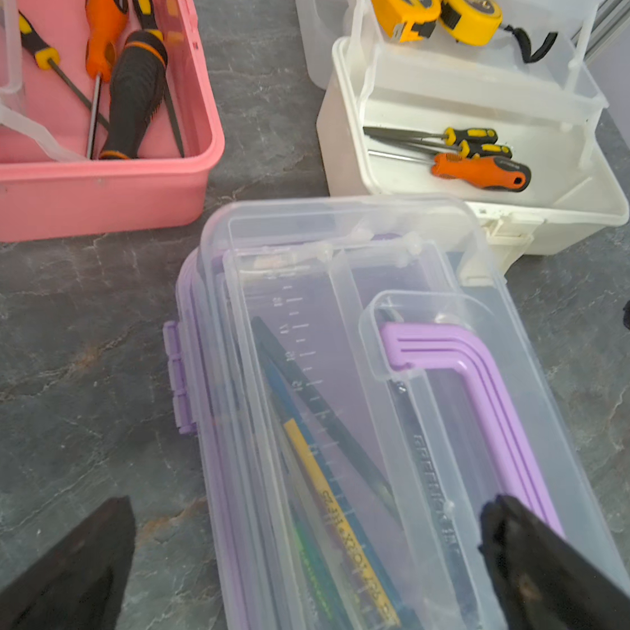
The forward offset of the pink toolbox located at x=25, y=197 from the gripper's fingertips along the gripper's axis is 14 centimeters.
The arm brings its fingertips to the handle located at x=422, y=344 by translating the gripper 5 centimeters right, 0 centimeters up and 7 centimeters forward.
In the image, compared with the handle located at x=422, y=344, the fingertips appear lower.
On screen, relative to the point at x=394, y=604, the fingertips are higher.
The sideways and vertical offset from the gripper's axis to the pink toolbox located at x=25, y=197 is 15 centimeters left and 5 centimeters up.
